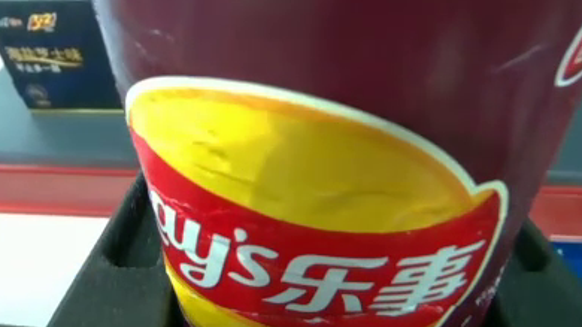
pixel (x=51, y=11) distance from viewpoint ... 30 centimetres
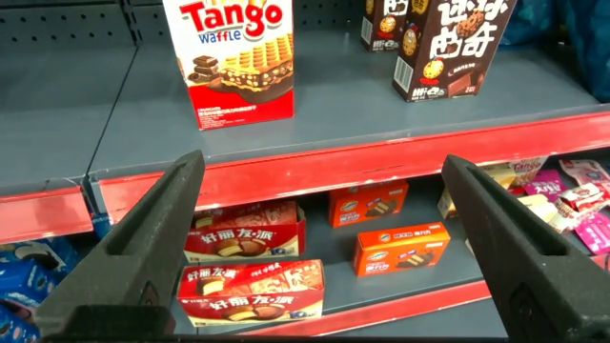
the wafer box @ (x=238, y=57) distance from viewpoint ... 28 centimetres
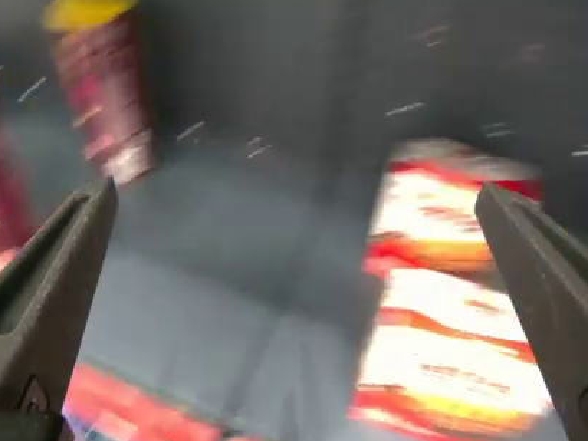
pixel (x=270, y=385) distance from viewpoint ... 40 centimetres
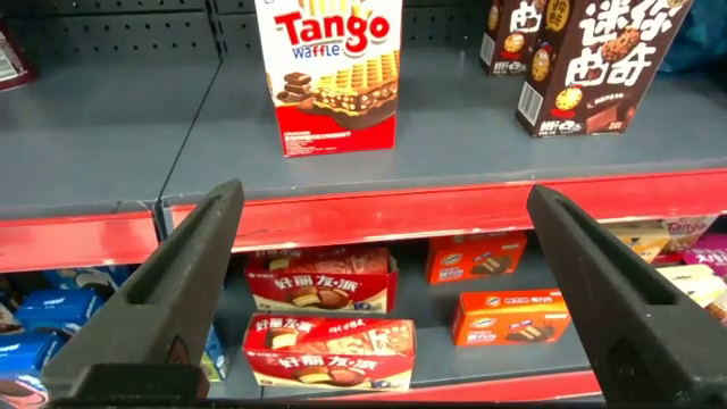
the chocolate box @ (x=591, y=63) distance from viewpoint ... 29 centimetres
